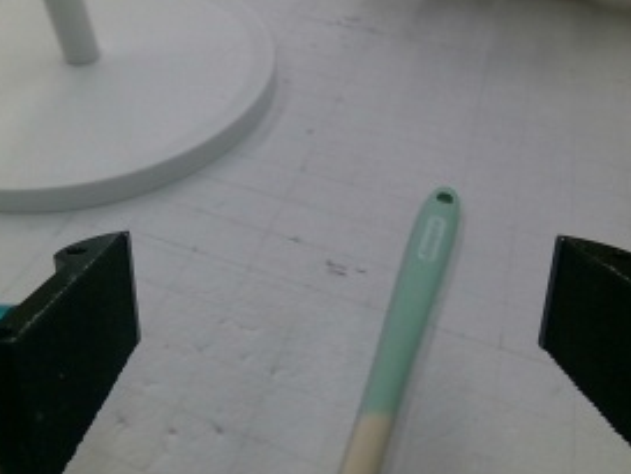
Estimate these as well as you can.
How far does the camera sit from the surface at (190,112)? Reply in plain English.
Depth: 9.3 inches.
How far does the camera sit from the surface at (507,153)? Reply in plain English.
Depth: 9.7 inches.
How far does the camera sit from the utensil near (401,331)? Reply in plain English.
Depth: 6.9 inches.
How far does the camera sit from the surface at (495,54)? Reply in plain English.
Depth: 12.1 inches.
